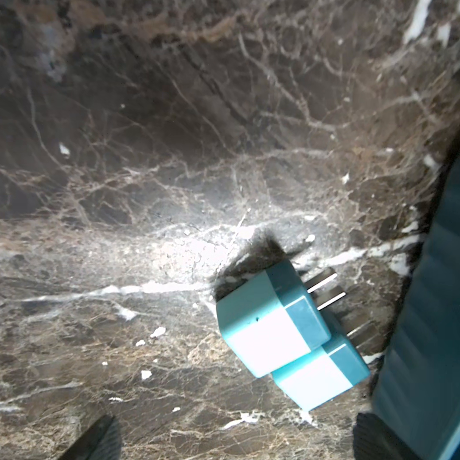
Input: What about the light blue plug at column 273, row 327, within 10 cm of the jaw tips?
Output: Yes
